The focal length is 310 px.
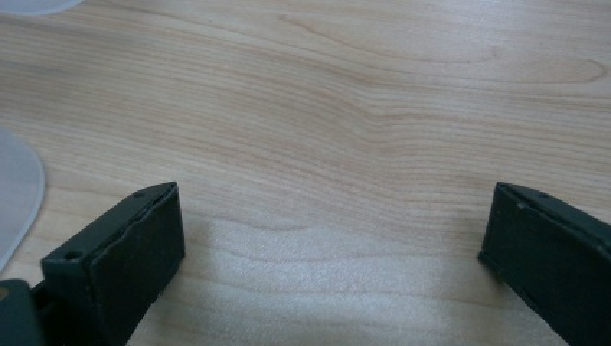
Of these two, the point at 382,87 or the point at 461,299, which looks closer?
the point at 461,299

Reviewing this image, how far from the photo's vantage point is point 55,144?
0.114m

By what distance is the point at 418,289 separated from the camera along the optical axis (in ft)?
0.296

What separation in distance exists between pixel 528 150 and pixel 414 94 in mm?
45

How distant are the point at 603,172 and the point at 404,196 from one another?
0.071 metres

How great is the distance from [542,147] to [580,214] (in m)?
0.056

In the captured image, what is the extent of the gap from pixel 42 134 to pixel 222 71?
0.071 metres

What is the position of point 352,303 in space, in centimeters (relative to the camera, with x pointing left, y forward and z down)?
(-1.3, 8.8, 3.7)

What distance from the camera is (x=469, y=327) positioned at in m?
0.085

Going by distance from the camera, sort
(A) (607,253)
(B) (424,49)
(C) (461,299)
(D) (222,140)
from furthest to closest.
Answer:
1. (B) (424,49)
2. (D) (222,140)
3. (C) (461,299)
4. (A) (607,253)

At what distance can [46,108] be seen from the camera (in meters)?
0.122

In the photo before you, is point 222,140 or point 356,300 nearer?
point 356,300

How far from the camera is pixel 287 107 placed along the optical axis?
0.397 ft

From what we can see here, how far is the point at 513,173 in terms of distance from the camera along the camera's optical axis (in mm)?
107

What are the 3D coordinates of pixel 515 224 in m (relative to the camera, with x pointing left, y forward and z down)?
(-0.050, 0.074, 0.012)

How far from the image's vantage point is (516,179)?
0.349ft

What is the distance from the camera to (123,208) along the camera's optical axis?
0.224 feet

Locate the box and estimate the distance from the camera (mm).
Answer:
(16, 192), 103 mm
